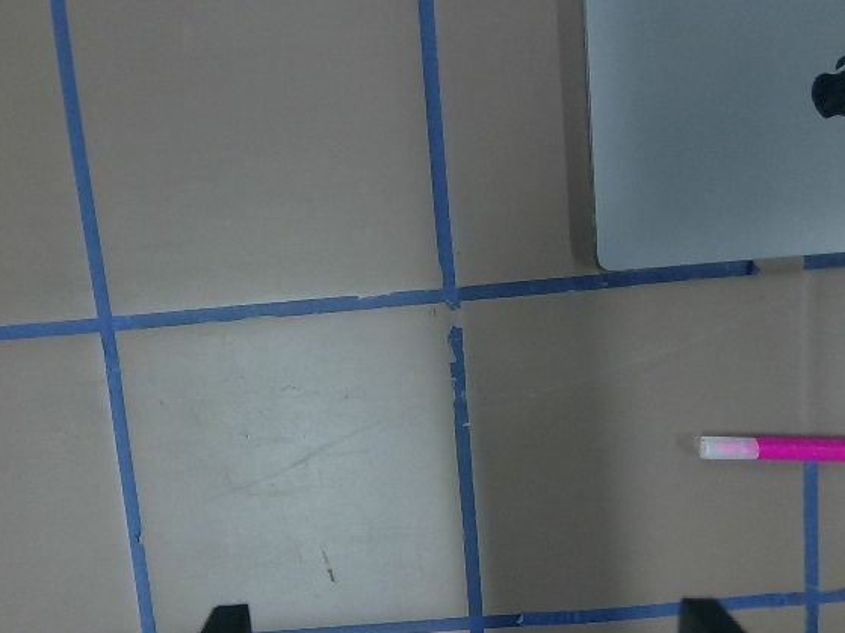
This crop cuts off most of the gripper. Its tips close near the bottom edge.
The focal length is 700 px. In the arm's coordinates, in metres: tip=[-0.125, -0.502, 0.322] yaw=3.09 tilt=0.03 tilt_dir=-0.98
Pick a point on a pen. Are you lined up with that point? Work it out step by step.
Pen: pixel (794, 447)
Going straight down, the gripper lands at: (435, 403)
Error right in the picture ≈ 0.245 m
Error up in the picture ≈ -0.035 m
Picture right, in the arm's axes = (cos(yaw), sin(yaw)) = (cos(3.09), sin(3.09)) = (-0.999, 0.052)
Picture up, in the arm's axes = (-sin(yaw), cos(yaw)) = (-0.052, -0.999)
Move = error right * picture right + error up * picture up = 0.245 * (-0.999, 0.052) + (-0.035) * (-0.052, -0.999) = (-0.243, 0.048) m
Target = tip + move = (-0.125, -0.502) + (-0.243, 0.048) = (-0.368, -0.454) m
Length of the move = sqrt((-0.243)^2 + 0.048^2) = 0.248 m
Lined up (within 0.02 m)? 0.248 >= 0.02, so no
